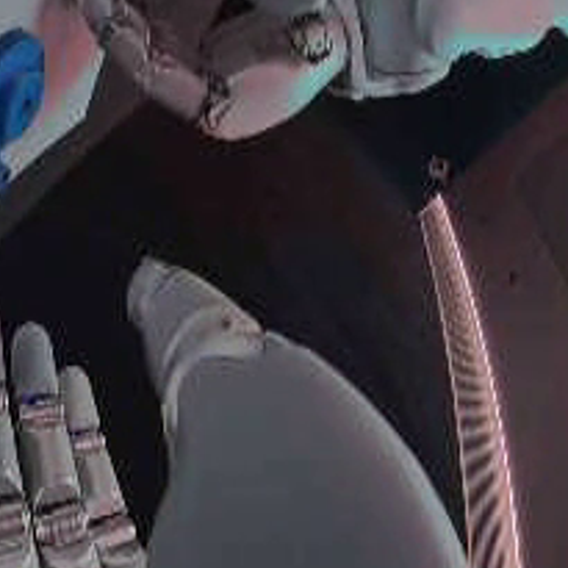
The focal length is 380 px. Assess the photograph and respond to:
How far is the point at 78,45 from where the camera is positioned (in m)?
0.235

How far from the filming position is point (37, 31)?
0.174 m

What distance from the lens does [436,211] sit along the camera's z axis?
3.183m

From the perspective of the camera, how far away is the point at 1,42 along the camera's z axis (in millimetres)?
146
